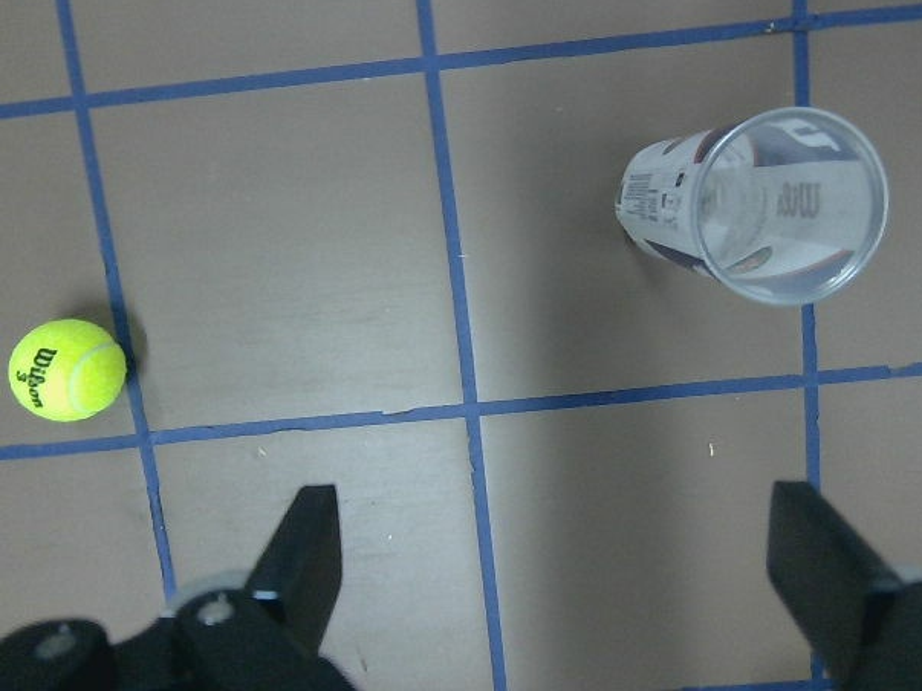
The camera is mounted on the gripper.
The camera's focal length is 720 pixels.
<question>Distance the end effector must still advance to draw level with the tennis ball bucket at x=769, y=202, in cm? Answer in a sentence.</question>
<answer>Moving straight along its axis, the tool tip reaches the level of the tennis ball bucket at x=769, y=202 after 23cm.</answer>
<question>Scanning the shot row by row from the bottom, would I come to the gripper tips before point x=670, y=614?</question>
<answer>No.</answer>
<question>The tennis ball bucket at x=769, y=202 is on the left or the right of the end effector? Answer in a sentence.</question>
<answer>Compared with the jaws, the tennis ball bucket at x=769, y=202 is off to the right.</answer>
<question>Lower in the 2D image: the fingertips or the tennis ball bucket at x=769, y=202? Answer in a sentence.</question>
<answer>The fingertips are lower in the 2D image.</answer>
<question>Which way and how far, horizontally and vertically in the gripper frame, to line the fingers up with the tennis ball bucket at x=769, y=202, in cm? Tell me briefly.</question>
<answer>It's 12cm right and 6cm up in the gripper's frame.</answer>
